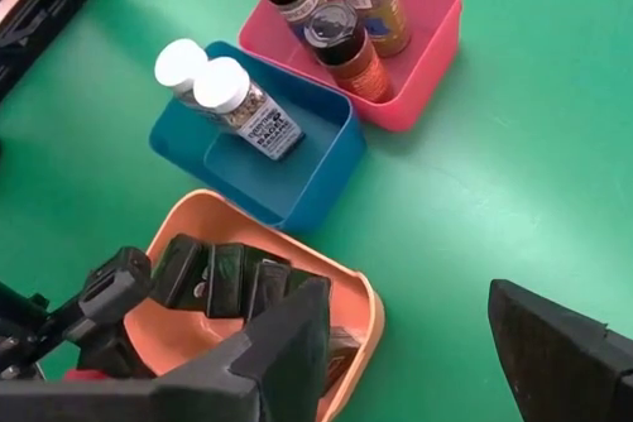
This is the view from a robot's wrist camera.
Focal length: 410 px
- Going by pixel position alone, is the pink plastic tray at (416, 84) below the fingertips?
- no
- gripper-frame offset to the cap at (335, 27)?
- 3.9 centimetres left, 8.8 centimetres up, 24.9 centimetres forward
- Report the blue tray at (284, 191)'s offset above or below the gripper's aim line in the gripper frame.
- 5.8 centimetres down
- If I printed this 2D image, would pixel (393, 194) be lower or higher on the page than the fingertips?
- higher
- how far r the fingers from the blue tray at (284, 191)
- 32.2 centimetres
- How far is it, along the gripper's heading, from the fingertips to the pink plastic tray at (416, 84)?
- 26.8 centimetres
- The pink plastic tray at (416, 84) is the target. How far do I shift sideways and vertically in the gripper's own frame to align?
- 2.6 centimetres right, 4.6 centimetres up
